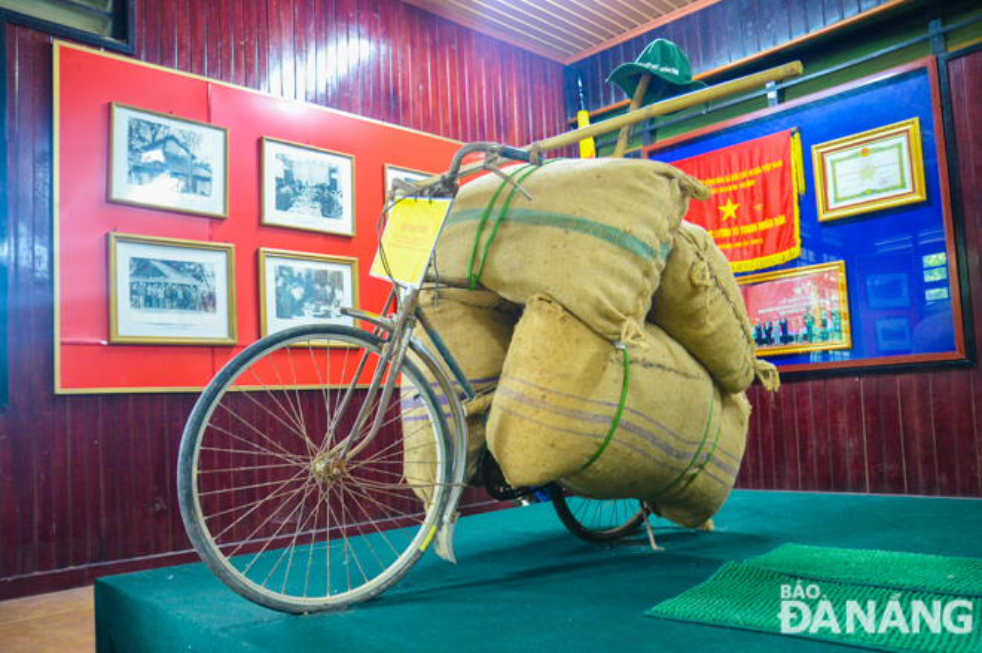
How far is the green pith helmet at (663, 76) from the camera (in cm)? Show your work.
Edges: (626, 96), (684, 53)
Physical span: about 23.3 cm
Span in the image = sqrt((684 - 626)^2 + (96 - 53)^2) = 72 px
Focal length: about 690 px
Depth = focal length * physical span / span in the image = 690 * 23.3 / 72 = 223.3 cm
